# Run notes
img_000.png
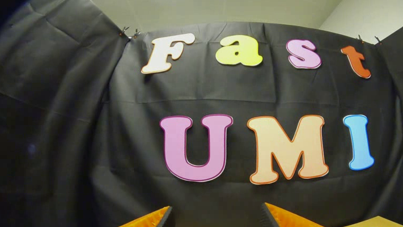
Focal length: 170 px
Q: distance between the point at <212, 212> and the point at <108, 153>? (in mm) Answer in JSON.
{"estimate_mm": 578}
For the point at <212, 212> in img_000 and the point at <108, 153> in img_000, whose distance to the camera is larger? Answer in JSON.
{"estimate": "point at <108, 153> in img_000"}
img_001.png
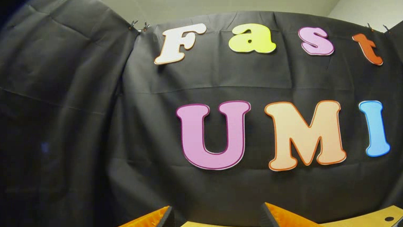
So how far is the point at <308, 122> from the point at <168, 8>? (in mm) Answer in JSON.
{"estimate_mm": 1983}
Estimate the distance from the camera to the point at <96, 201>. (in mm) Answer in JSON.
{"estimate_mm": 581}
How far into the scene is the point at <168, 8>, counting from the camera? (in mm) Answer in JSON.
{"estimate_mm": 1627}
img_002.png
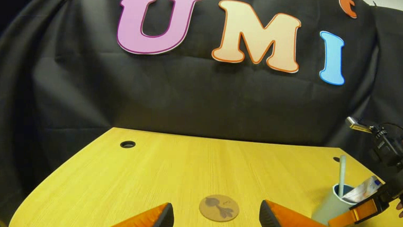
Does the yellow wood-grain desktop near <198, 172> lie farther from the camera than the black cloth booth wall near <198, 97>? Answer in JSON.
{"estimate": false}
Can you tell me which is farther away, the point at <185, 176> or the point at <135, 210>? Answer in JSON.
{"estimate": "point at <185, 176>"}
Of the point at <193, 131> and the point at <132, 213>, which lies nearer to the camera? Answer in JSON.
{"estimate": "point at <132, 213>"}
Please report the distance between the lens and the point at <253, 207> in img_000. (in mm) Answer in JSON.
{"estimate_mm": 565}
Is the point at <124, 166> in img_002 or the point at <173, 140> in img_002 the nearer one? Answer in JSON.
{"estimate": "point at <124, 166> in img_002"}
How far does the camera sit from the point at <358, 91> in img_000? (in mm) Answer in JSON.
{"estimate_mm": 607}
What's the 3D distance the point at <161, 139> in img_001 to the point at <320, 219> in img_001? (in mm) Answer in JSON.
{"estimate_mm": 842}
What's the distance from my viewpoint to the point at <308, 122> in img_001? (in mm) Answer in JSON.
{"estimate_mm": 596}
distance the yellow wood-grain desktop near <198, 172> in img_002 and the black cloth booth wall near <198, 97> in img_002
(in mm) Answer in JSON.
{"estimate_mm": 317}
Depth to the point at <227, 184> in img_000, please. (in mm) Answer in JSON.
{"estimate_mm": 609}
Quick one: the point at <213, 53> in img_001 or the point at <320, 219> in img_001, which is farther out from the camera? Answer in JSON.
{"estimate": "point at <213, 53> in img_001"}
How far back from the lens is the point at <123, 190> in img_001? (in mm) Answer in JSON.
{"estimate_mm": 671}
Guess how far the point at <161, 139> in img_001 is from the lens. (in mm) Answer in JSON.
{"estimate_mm": 735}
